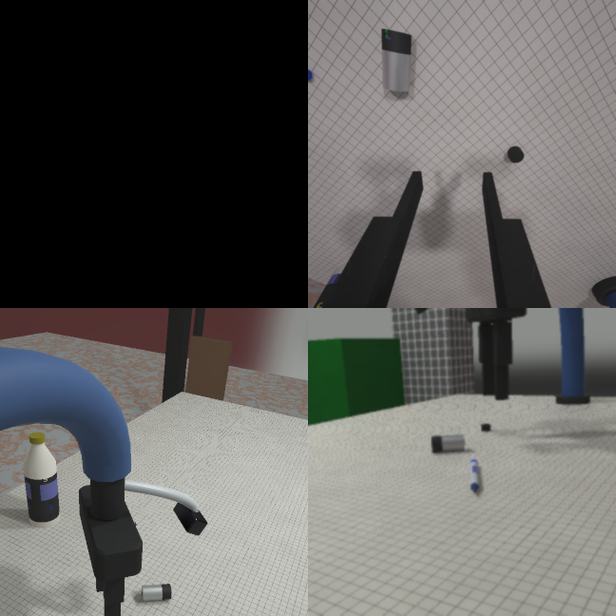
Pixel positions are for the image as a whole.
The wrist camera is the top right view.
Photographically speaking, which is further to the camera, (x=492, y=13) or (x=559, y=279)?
(x=559, y=279)

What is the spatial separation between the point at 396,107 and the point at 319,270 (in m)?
0.396

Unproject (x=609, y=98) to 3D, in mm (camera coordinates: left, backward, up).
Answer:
(-167, -205, 63)

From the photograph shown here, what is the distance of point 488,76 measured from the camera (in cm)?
19.4

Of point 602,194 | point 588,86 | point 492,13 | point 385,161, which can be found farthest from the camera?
point 602,194

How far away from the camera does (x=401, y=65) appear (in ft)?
0.550

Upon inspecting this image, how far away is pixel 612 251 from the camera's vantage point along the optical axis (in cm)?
33.8

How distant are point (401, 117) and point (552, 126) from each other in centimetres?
18.4

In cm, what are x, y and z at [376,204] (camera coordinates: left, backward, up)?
(13.2, -28.1, -7.8)

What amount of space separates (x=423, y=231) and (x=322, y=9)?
0.310 metres

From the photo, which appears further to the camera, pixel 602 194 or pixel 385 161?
pixel 602 194

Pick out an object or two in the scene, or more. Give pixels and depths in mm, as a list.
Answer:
- battery [396,60]: 164 mm
- cap [515,154]: 226 mm

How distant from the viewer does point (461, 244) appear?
0.328 meters

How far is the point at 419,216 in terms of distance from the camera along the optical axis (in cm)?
29.4

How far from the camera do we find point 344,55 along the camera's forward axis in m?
0.184

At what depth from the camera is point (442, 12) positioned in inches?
6.60

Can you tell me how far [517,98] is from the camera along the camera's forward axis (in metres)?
0.205

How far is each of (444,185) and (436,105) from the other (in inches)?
4.57
